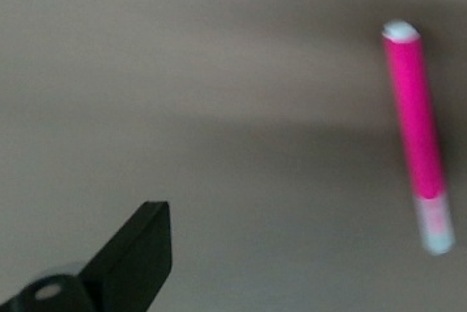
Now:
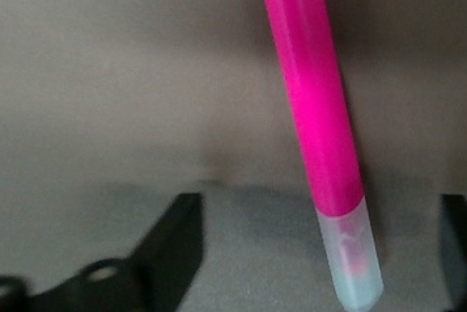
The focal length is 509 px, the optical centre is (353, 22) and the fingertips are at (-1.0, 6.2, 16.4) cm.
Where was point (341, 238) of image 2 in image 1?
[430, 211]
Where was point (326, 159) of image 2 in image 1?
[423, 172]
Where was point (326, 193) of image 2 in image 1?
[421, 186]
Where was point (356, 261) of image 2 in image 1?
[438, 225]
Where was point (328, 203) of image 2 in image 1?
[422, 192]
